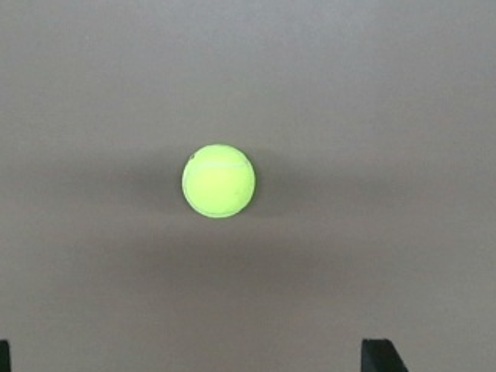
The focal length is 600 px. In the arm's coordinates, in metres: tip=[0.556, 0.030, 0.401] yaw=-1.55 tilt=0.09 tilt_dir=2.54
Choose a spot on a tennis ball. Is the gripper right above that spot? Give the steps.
Tennis ball: at (218, 173)
Spot straight below the gripper: (236, 125)
Offset right in the picture ≈ -0.009 m
Offset up in the picture ≈ -0.019 m
Picture right, in the arm's axes = (cos(yaw), sin(yaw)) = (cos(-1.55), sin(-1.55)) = (0.021, -1.000)
Picture up, in the arm's axes = (-sin(yaw), cos(yaw)) = (1.000, 0.021)
Move = offset right × picture right + offset up × picture up = -0.009 × (0.021, -1.000) + (-0.019) × (1.000, 0.021) = (-0.019, 0.009) m
New position = tip + move = (0.556, 0.030) + (-0.019, 0.009) = (0.537, 0.039) m
Distance to move = √((-0.019)² + 0.009²) = 0.021 m
Lined up (within 0.02 m)? 0.021 ≥ 0.02, so no
